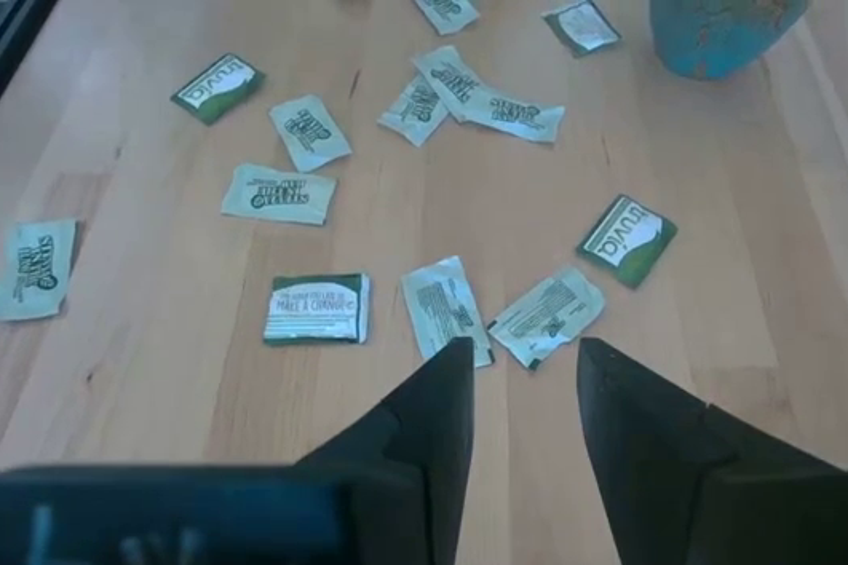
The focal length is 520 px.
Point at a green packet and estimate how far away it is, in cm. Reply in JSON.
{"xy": [630, 237], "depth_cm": 29.7}
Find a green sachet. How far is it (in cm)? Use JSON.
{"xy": [31, 288], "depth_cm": 27.3}
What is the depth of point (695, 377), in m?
0.26
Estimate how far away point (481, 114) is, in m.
0.34
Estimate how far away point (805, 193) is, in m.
0.32
